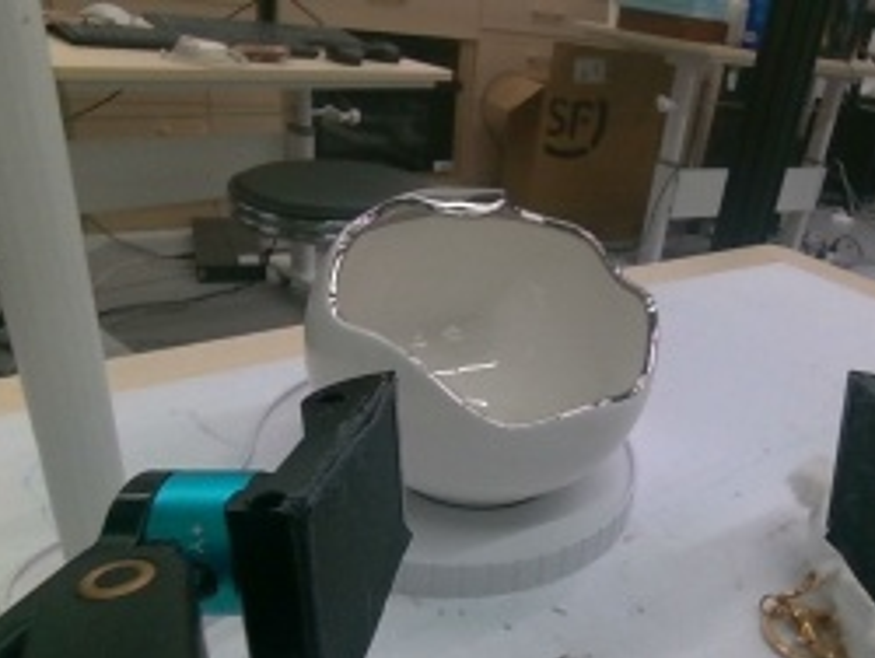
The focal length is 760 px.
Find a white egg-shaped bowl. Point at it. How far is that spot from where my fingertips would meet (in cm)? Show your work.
Where the fingertips would meet: pixel (618, 470), depth: about 11.4 cm
White egg-shaped bowl: pixel (474, 299), depth: about 34.0 cm
Ahead = object depth - fingertip depth = 34.0 - 11.4 = 22.6 cm
Right of the fingertips: about -4.5 cm
Down from the fingertips: about -6.1 cm
Total distance = sqrt(ahead^2 + right^2 + down^2) = sqrt(22.6^2 + (-4.5)^2 + (-6.1)^2) = 23.8 cm
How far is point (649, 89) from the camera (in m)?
2.593
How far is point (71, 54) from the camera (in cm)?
116.8
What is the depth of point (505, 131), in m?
2.729
